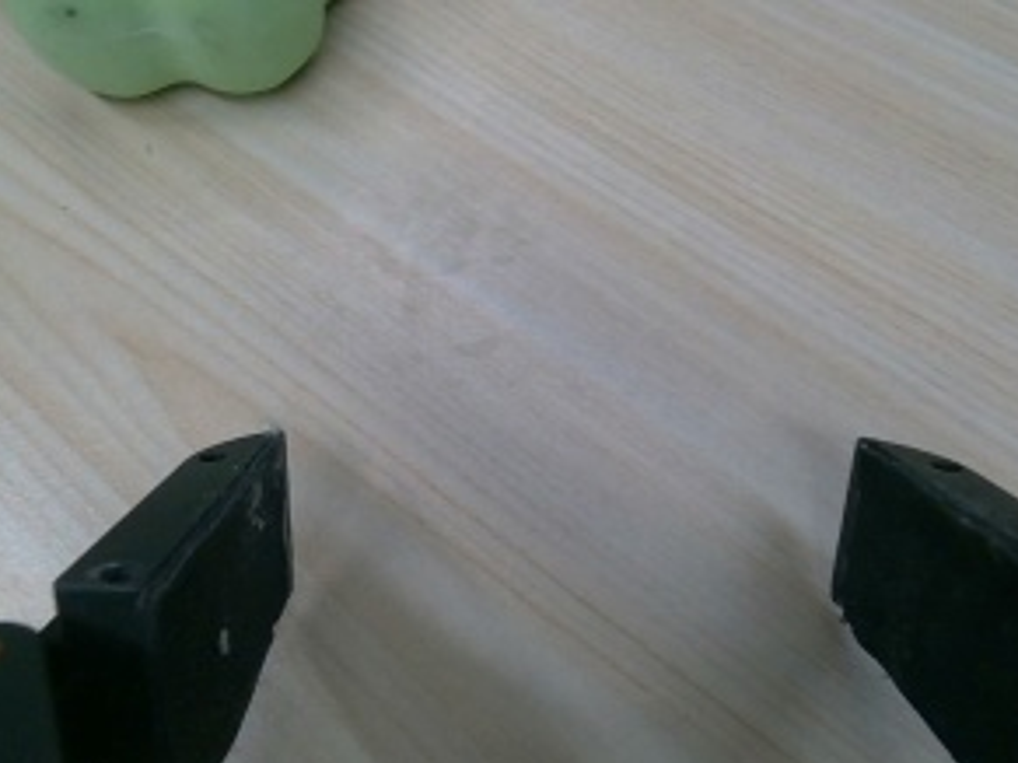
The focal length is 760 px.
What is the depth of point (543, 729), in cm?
10.1
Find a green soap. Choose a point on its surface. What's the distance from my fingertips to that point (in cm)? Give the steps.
Where the fingertips would meet: pixel (548, 478), depth ≈ 11.2 cm
Green soap: pixel (131, 47), depth ≈ 12.2 cm
Forward = object depth − fingertip depth = 12.2 − 11.2 = 1.0 cm
Right of the fingertips ≈ -6.7 cm
Down from the fingertips ≈ -6.9 cm
Distance = √(forward² + right² + down²) = √(1.0² + (-6.7)² + (-6.9)²) = 9.7 cm
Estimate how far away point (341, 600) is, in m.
0.107
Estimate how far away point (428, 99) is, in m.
0.138
